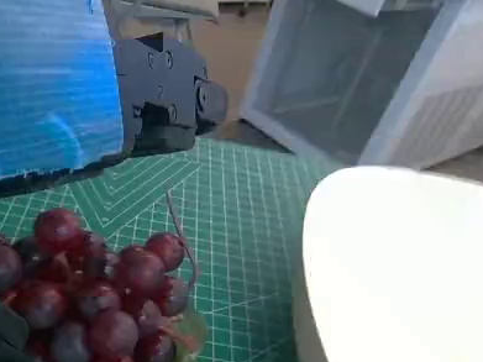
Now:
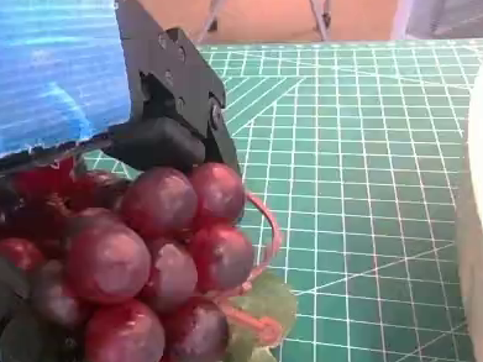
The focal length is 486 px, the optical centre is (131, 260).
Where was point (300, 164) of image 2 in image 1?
[200, 228]
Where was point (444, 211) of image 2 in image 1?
[283, 269]
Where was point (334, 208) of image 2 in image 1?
[221, 260]
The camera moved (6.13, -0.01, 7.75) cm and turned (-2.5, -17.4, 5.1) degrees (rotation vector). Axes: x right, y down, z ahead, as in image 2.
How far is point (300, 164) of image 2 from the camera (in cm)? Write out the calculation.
In image 1: (200, 228)
Lens distortion: small
With the camera's turn undone = (200, 228) rotated by (2.5, 17.4, -5.1) degrees = (358, 189)
Shift in x = 358 - 300 = 58 px
Pixels from centre = 358 - 131 = 227 px
Depth = (focal length * move right - pixels from centre * move ahead) / shift = (486 * 6.13 - 227 * 7.75) / 58 = (2979.18 - 1759.25) / 58 = 1219.93 / 58 = 21.0 cm
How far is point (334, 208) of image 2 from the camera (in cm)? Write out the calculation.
In image 1: (221, 260)
Lens distortion: small
With the camera's turn undone = (221, 260) rotated by (2.5, 17.4, -5.1) degrees = (387, 221)
Shift in x = 387 - 334 = 53 px
Pixels from centre = 387 - 131 = 256 px
Depth = (focal length * move right - pixels from centre * move ahead) / shift = (486 * 6.13 - 256 * 7.75) / 53 = (2979.18 - 1984) / 53 = 995.18 / 53 = 18.8 cm
